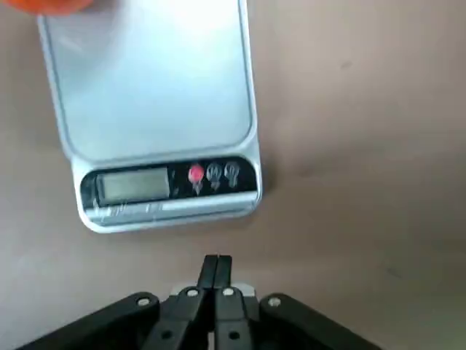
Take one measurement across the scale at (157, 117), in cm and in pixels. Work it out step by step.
Actual size ≈ 14.5 cm
Opposite edges: (56, 123), (254, 97)
Size in the image = √((254 − 56)² + (123 − 97)²) = 200 px
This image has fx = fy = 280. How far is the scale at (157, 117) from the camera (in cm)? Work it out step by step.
Distance from the camera = focal length × actual size ÷ size in the image = 280 × 14.5 ÷ 200 = 20.3 cm
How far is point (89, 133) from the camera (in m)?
0.204
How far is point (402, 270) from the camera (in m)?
0.280
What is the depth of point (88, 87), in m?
0.201
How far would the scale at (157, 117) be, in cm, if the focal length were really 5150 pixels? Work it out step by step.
Distance from the camera = focal length × actual size ÷ size in the image = 5150 × 14.5 ÷ 200 = 373.4 cm
